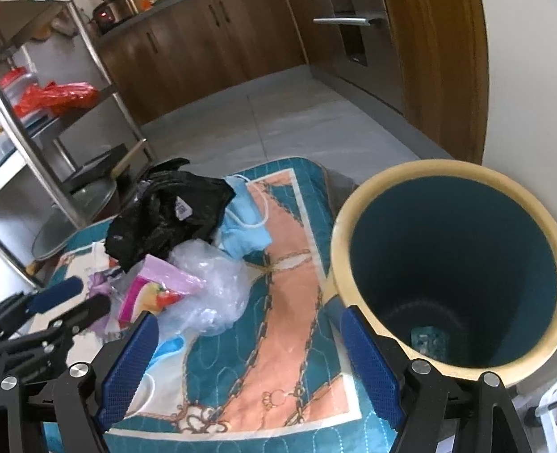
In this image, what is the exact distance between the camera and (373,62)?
28.50 inches

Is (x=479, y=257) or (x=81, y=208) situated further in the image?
(x=81, y=208)

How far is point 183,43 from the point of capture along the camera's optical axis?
1277 millimetres

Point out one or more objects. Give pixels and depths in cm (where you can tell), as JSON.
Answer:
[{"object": "small scrap", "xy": [429, 338], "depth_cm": 36.8}, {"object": "red bag", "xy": [58, 95], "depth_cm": 44.0}, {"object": "steel rack", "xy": [27, 124]}, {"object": "teal bin", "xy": [451, 258], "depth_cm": 32.9}]

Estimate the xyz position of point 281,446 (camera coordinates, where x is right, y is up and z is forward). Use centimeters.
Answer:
(0.6, -15.4, 14.8)

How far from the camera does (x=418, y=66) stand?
1.661ft

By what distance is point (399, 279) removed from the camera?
0.385 meters

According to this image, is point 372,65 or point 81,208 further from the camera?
point 372,65

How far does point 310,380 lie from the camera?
0.184m

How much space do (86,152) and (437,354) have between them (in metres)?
1.415

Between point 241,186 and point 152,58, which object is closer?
point 241,186

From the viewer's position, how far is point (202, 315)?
0.197 m

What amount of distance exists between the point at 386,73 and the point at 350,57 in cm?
27.5

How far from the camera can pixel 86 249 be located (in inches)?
16.40

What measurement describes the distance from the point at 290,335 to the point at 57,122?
0.638m

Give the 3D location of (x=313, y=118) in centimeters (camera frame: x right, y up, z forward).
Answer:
(15.4, 45.1, 108.1)

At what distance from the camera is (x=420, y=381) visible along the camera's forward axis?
63 millimetres

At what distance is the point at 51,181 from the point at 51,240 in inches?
8.98
